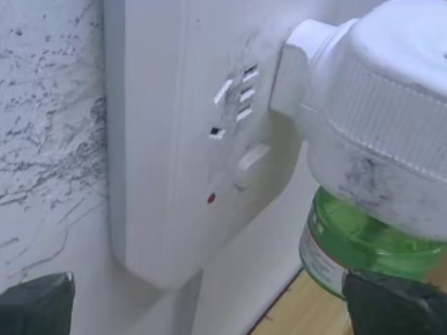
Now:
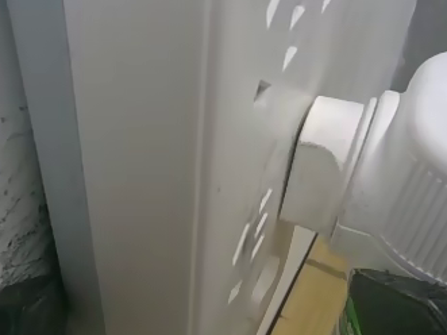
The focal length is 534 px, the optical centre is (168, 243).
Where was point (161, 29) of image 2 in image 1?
out of view
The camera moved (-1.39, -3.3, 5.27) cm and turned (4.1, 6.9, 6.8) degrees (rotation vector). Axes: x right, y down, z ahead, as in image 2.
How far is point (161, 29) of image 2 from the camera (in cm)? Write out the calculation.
In image 1: out of view, so can't triangulate
Depth by eye ≈ 5.7 cm
